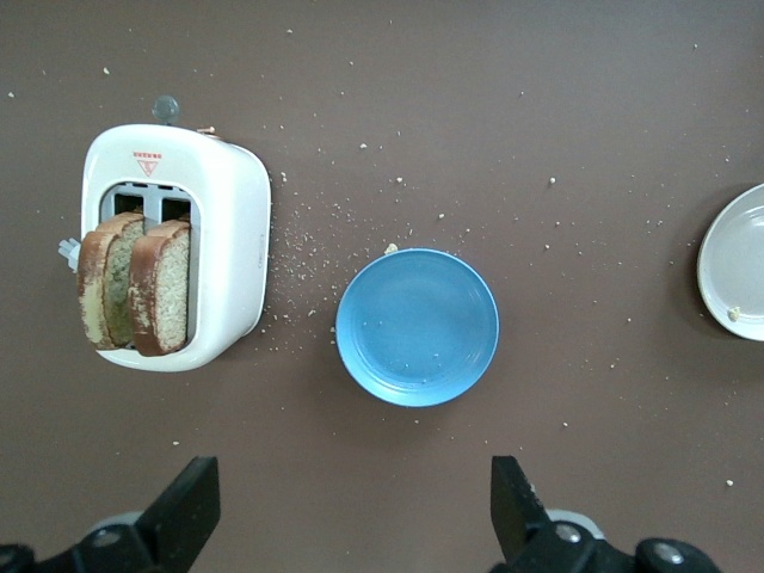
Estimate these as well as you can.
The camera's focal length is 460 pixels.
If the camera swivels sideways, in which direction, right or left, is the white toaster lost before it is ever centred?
right
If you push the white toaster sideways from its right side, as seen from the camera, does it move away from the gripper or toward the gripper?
away from the gripper
